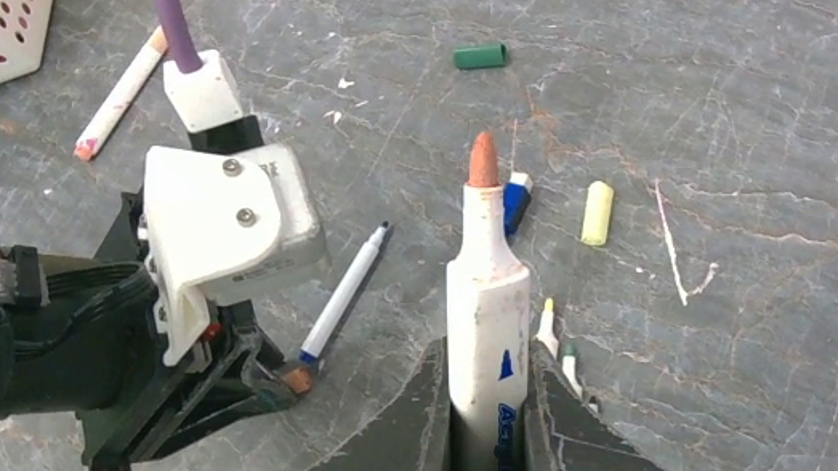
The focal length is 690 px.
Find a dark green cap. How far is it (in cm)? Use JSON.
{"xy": [478, 55], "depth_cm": 40.4}
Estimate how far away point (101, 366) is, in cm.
24.1
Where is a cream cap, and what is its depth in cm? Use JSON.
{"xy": [598, 210], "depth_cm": 34.5}
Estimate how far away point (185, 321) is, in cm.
22.3
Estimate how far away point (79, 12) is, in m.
0.548
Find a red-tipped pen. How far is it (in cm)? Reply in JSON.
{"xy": [119, 92], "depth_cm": 48.0}
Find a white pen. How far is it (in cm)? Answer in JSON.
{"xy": [489, 298], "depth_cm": 10.3}
